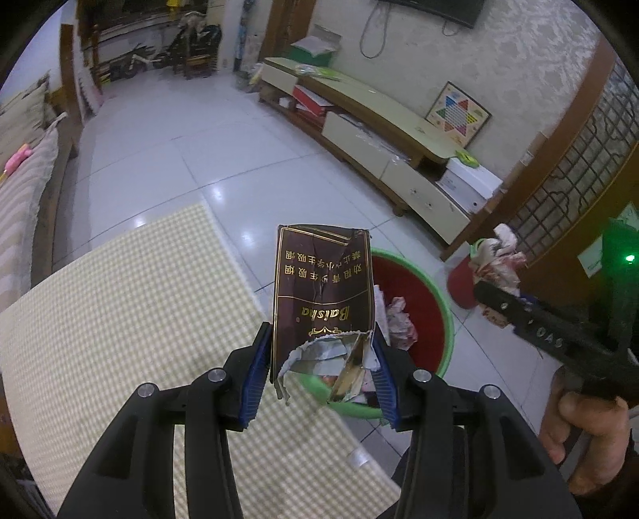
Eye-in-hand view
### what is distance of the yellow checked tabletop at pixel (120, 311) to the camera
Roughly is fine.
24 cm

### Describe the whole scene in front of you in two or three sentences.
You are looking down into a home with a glossy white tiled floor, where a table with a pale yellow checked cover stands on the left and a long low cabinet with boxes on it runs along the patterned wall. Your gripper has a dark brown packet with gold lettering over a red bin with a green rim. On the right, a person's hand operates another black gripper that holds a crumpled wrapper.

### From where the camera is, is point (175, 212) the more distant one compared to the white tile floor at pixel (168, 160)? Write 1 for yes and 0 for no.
0

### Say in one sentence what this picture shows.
A black gripper with blue-edged fingertips holds a torn dark brown packet above a green-rimmed bin in a living room, beside a table with a checked cover.

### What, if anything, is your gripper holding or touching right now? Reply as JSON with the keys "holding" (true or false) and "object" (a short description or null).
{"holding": true, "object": "crumpled dark brown packet with gold lettering and a torn end"}

